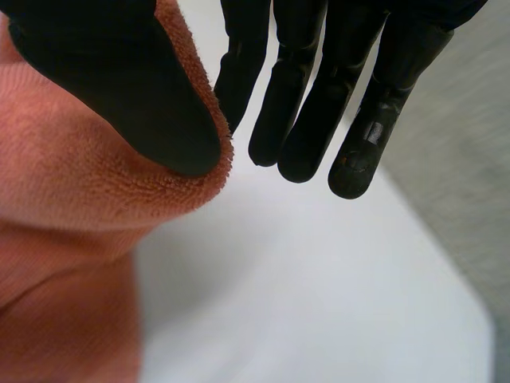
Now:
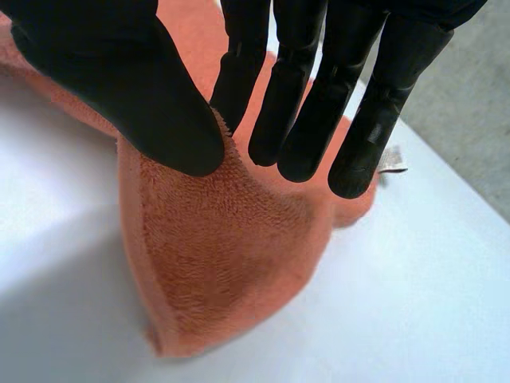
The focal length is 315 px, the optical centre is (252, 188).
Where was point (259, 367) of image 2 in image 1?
[207, 372]
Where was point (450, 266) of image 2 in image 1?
[382, 311]
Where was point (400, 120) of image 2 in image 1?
[378, 169]
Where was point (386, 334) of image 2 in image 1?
[308, 360]
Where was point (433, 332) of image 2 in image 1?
[349, 362]
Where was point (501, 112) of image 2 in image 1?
[462, 179]
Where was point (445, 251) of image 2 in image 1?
[382, 297]
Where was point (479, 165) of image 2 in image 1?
[439, 220]
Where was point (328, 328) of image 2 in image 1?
[264, 350]
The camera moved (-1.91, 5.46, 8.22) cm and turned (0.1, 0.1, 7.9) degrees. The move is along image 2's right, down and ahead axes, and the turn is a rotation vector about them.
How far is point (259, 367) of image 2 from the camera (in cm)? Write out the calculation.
Same point in image 1: (207, 372)
Lens distortion: small
Corrected for the turn = (207, 372) rotated by (-0.1, -0.1, -7.9) degrees = (232, 377)
Parallax in x = 232 - 259 = -27 px
Pixels from centre = 232 - 252 = -20 px
Depth = (focal length · move right - pixels from centre · move ahead) / parallax = (315 · (-1.91) - (-20) · 8.22) / (-27) = (-601.65 - (-164.4)) / (-27) = -437.25 / (-27) = 16.2 cm
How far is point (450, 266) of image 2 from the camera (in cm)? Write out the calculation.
Same point in image 1: (382, 311)
Lens distortion: small
Corrected for the turn = (382, 311) rotated by (-0.1, -0.1, -7.9) degrees = (397, 293)
Parallax in x = 397 - 450 = -53 px
Pixels from centre = 397 - 252 = 145 px
Depth = (focal length · move right - pixels from centre · move ahead) / parallax = (315 · (-1.91) - 145 · 8.22) / (-53) = (-601.65 - 1191.9) / (-53) = -1793.55 / (-53) = 33.8 cm
